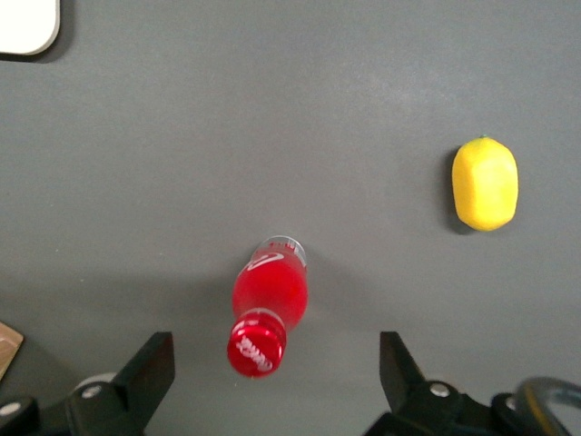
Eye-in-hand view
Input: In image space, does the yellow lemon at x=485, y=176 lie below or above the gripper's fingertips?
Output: Above
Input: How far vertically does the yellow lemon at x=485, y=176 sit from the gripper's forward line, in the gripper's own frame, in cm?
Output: Up by 7.0 cm
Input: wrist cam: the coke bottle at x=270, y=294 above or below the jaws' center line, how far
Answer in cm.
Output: Up by 0.3 cm
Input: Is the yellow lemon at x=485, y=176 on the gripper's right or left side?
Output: Right
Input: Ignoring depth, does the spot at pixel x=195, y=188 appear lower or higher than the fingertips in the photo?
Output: Higher
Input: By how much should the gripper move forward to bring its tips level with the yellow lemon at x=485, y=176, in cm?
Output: About 14.9 cm
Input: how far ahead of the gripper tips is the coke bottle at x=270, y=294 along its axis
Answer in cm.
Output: About 4.9 cm
